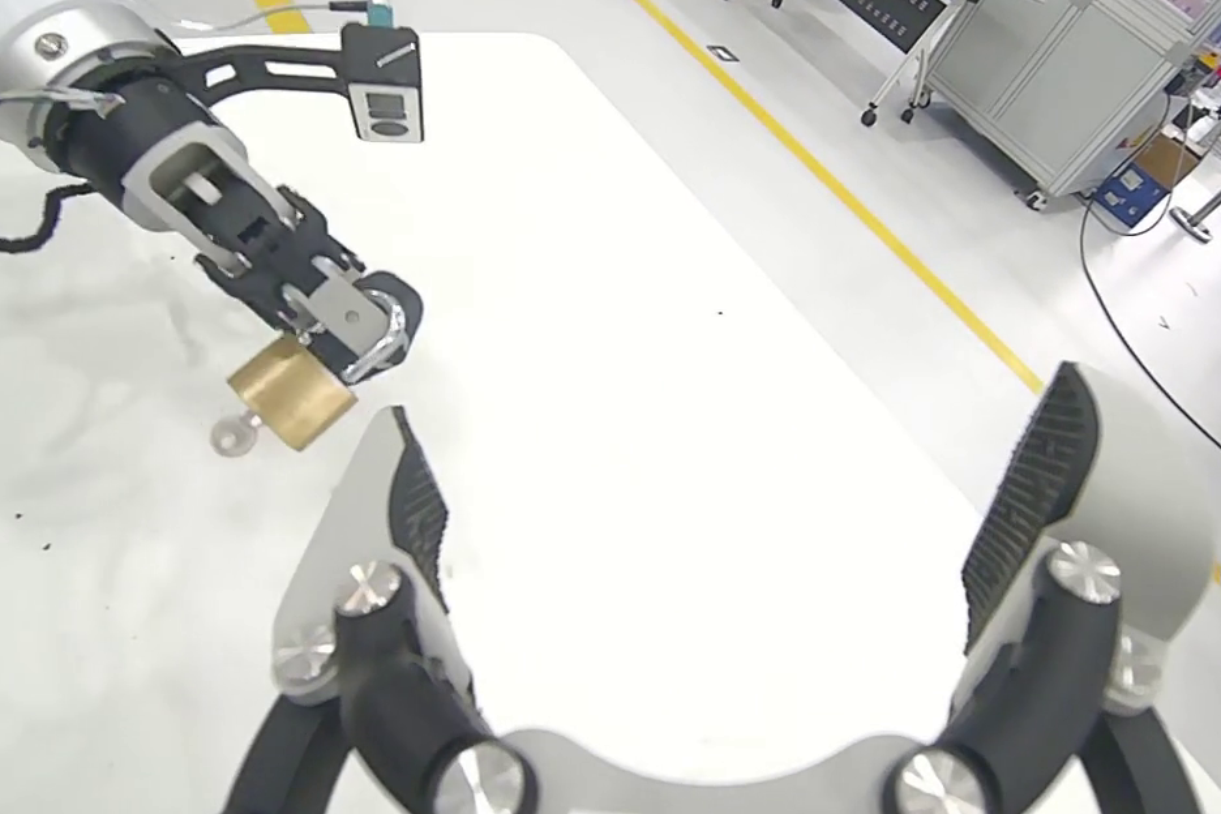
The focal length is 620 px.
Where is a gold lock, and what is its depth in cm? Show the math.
Pixel: (279, 385)
Edges: (254, 357), (328, 427)
Size in pixels = √((328 - 254)² + (427 - 357)²) = 102 px
True size ≈ 4.4 cm
Depth = focal length × true size / size in pixels = 620 × 4.4 / 102 = 26.7 cm
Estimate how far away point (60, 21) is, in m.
0.215
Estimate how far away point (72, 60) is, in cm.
21.7
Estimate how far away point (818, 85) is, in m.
2.824
